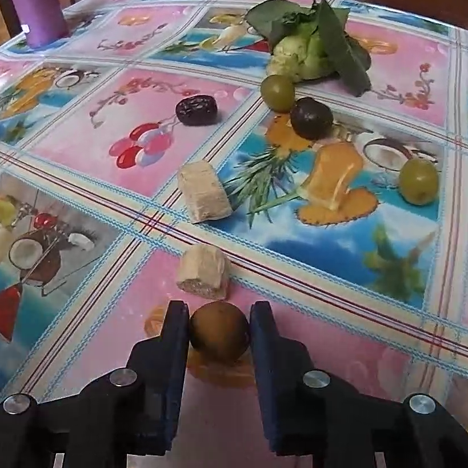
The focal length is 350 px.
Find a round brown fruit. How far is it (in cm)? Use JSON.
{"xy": [219, 331], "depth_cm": 11.1}
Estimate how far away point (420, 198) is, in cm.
16.1
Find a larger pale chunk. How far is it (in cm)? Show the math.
Location: (204, 191)
Endpoints: (191, 161), (213, 220)
Size in the image = sqrt((213 - 191)**2 + (220 - 161)**2) = 63 px
Real size ~ 2.9 cm
Depth = focal length * real size / size in the image = 350 * 2.9 / 63 = 16.1 cm
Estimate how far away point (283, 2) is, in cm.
27.0
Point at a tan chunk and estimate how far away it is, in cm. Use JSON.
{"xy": [202, 271], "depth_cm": 13.2}
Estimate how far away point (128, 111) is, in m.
0.25
